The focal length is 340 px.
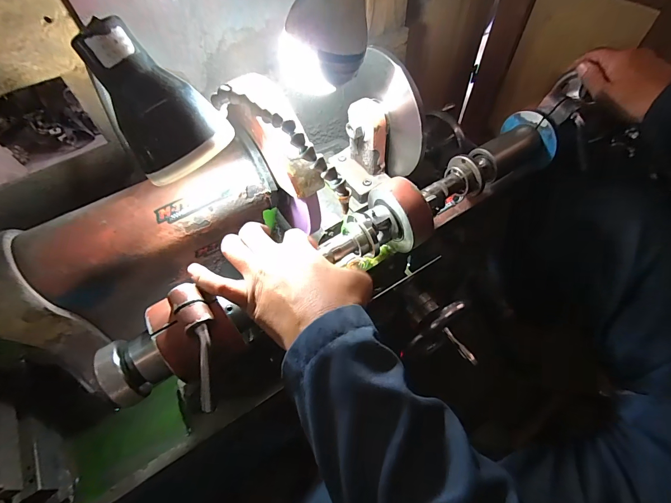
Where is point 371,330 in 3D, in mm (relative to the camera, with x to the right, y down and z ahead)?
(27, 59, 253)

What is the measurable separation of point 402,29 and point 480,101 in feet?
2.720

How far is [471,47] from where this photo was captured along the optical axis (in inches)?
49.08

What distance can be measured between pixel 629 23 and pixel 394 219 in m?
1.260

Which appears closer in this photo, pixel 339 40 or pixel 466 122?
pixel 339 40

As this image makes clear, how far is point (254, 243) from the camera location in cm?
32.9

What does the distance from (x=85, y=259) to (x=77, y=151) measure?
1818 mm

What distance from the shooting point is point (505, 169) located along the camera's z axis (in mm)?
464

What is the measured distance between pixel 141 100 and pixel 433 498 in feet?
1.116

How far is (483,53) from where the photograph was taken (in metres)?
1.270

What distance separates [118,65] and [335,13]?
182 mm

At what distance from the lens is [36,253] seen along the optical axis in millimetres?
334

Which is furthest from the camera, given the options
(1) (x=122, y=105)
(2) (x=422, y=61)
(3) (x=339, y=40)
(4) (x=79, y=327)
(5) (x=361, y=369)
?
(2) (x=422, y=61)

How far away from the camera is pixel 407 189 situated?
0.357 meters

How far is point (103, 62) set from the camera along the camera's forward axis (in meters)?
0.238

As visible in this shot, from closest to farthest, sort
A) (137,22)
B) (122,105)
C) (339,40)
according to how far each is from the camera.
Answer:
(122,105), (339,40), (137,22)

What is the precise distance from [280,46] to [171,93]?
41.0 centimetres

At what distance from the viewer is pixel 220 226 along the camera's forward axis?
1.344ft

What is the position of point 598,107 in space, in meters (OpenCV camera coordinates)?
(0.331, -0.182, 0.426)

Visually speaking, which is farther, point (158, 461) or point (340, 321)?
point (158, 461)

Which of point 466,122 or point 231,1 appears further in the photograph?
point 466,122

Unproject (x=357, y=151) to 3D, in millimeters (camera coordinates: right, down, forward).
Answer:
(34, -158, 536)

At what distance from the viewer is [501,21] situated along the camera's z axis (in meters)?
1.125
